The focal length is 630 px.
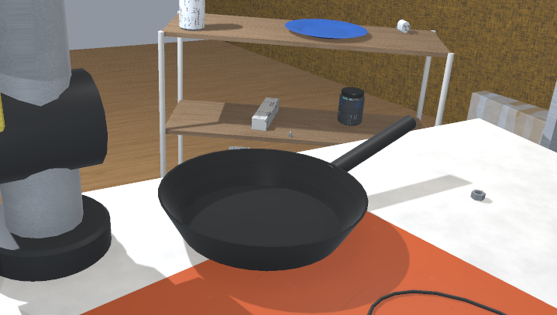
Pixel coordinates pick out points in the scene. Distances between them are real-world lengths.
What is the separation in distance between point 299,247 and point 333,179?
0.184m

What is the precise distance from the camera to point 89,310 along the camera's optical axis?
0.576m

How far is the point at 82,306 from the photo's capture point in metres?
0.583

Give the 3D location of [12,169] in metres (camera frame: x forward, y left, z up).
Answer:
(0.568, 0.240, -0.011)

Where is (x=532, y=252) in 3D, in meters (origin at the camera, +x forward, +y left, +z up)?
(0.718, -0.294, -0.110)

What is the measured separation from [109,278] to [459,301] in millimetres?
351

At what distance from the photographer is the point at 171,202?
72.0 centimetres

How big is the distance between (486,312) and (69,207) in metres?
0.425

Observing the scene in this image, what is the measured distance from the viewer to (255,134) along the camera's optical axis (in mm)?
1880

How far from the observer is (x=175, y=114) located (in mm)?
1985

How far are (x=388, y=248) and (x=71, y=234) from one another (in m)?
0.342

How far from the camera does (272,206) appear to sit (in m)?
0.771

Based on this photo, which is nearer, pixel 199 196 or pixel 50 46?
pixel 50 46

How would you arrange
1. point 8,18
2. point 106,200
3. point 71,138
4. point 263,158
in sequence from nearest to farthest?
1. point 8,18
2. point 71,138
3. point 106,200
4. point 263,158

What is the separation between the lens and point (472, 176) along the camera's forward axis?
35.35 inches

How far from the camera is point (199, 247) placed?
0.655 metres

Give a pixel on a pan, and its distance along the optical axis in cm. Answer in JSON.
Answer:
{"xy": [269, 203], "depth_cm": 77.8}

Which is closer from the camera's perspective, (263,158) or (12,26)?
(12,26)
